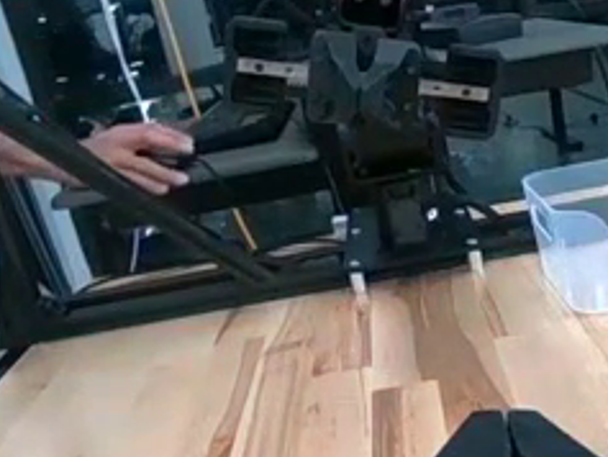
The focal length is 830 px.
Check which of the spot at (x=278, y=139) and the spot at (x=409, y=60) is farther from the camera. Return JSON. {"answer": "spot at (x=278, y=139)"}
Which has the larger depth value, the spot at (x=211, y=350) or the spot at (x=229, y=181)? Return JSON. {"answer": "spot at (x=229, y=181)"}
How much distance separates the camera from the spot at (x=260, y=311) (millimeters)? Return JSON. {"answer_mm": 727}
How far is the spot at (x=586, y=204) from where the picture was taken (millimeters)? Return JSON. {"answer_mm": 695}
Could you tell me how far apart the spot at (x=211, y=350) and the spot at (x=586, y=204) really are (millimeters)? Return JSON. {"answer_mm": 337}
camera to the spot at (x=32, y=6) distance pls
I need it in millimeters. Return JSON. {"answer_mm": 3798}
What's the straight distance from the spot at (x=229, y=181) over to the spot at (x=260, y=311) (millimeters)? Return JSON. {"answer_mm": 403}
